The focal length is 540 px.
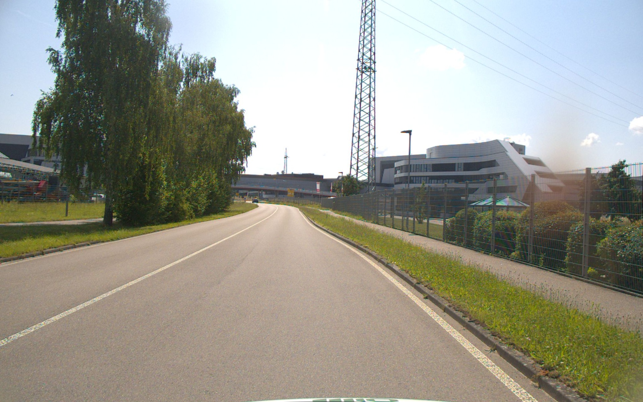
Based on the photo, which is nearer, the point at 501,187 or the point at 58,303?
the point at 58,303

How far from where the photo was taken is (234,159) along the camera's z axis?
67504 millimetres

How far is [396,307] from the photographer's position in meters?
7.90

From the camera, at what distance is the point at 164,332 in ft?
20.7

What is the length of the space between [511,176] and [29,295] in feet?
37.8

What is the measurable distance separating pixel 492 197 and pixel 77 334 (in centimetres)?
1244

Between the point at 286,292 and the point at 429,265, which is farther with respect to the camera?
the point at 429,265

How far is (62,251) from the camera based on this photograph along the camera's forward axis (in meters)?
15.3

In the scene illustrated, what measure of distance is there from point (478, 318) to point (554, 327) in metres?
1.24

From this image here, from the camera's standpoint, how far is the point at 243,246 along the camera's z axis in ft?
58.6

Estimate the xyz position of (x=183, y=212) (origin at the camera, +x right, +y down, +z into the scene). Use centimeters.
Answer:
(-936, 93, 3533)

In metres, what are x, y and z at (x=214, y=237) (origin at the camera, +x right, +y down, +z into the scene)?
(-4.61, 1.55, 22.22)

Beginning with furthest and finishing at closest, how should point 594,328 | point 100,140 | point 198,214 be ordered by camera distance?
point 198,214 > point 100,140 > point 594,328

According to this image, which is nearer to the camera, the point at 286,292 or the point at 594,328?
the point at 594,328

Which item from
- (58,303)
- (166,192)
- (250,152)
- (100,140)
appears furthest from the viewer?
(250,152)

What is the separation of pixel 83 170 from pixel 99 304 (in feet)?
65.1

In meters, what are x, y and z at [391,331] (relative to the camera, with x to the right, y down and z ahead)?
(0.78, 1.52, 6.48)

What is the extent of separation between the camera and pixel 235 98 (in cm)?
6953

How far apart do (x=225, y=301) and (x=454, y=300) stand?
3401 millimetres

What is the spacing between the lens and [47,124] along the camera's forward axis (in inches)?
1053

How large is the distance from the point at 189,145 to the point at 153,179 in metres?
11.1

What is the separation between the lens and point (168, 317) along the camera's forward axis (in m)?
7.16

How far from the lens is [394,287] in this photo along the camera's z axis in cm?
977
